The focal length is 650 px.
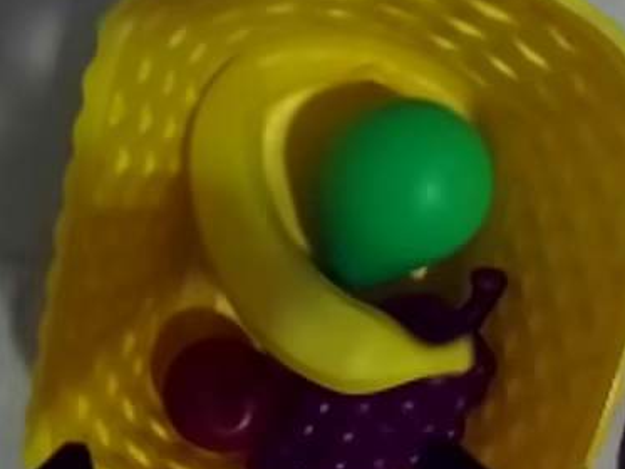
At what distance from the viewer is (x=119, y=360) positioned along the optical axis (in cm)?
24.3

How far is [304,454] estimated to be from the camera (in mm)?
244

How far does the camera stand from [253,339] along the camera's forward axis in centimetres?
26.0

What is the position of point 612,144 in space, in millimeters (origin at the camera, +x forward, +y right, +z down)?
(209, 106, -31)

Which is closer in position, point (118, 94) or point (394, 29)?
point (118, 94)

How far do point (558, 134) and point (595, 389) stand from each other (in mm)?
93

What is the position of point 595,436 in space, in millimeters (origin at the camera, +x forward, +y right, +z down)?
(201, 99, 68)

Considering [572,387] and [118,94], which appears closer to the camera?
[118,94]

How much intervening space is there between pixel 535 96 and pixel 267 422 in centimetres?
16.4

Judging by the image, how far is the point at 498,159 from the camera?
0.852 feet

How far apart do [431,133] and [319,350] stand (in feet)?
0.295

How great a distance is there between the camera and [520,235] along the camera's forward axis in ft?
0.831

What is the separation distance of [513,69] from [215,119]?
117 mm

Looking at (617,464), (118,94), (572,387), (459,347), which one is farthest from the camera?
(617,464)

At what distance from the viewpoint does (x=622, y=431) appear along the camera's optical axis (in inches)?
12.99

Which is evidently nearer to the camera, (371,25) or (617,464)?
(371,25)

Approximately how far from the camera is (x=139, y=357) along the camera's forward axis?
253mm

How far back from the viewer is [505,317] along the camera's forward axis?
25.9cm

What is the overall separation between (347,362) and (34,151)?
0.169 metres

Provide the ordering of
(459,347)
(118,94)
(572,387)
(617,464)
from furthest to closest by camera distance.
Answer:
(617,464), (459,347), (572,387), (118,94)

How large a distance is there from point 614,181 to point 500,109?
5.9 centimetres

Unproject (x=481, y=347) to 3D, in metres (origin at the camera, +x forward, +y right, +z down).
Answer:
(0.258, 0.070, 0.046)

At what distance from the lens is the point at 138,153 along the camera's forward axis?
0.216m
